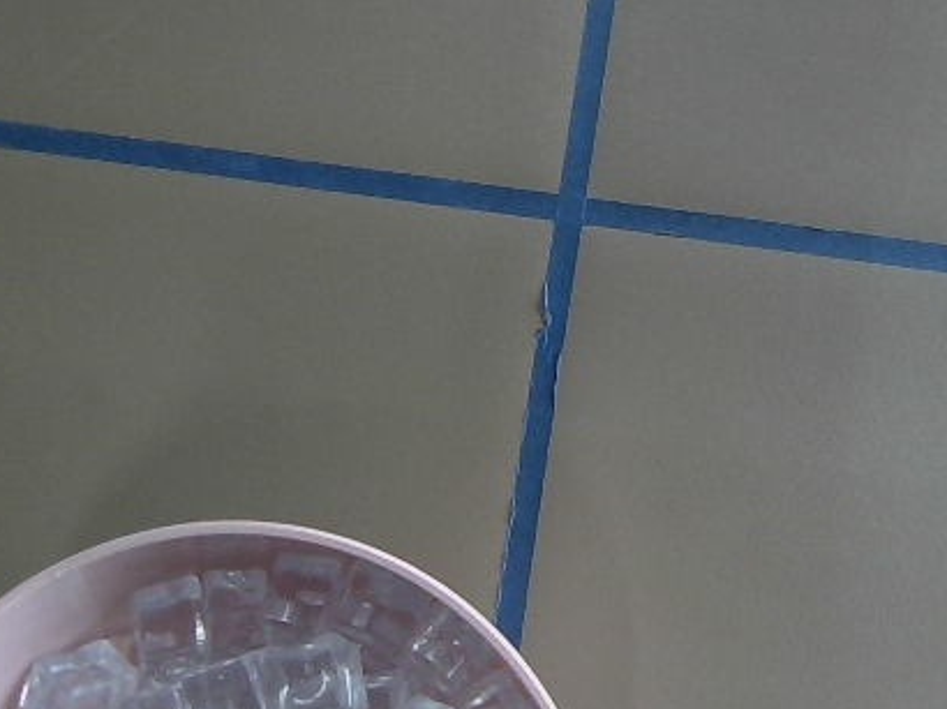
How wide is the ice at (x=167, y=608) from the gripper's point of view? 0.8 inches
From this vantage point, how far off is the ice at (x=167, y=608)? 12.9 inches
